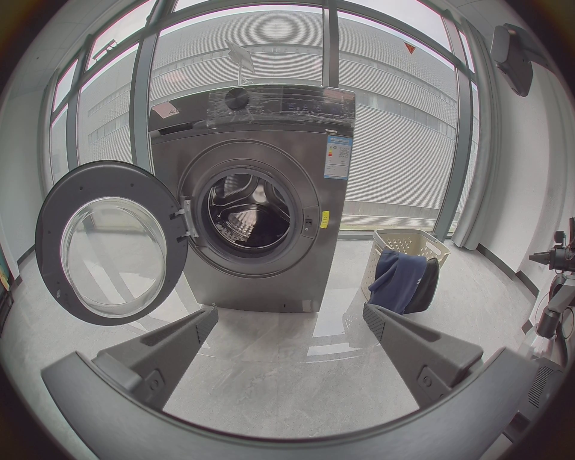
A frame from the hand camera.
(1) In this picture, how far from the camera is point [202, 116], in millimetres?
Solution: That's 312 millimetres.
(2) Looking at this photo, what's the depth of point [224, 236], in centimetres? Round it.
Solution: It's roughly 57 centimetres from the lens.
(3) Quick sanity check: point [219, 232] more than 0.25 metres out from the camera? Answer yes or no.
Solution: yes
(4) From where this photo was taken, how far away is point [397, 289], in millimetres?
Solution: About 500 millimetres from the camera.
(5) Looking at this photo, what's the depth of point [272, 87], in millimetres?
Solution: Roughly 294 millimetres.
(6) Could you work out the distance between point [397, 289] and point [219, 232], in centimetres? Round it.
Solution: Approximately 72 centimetres.
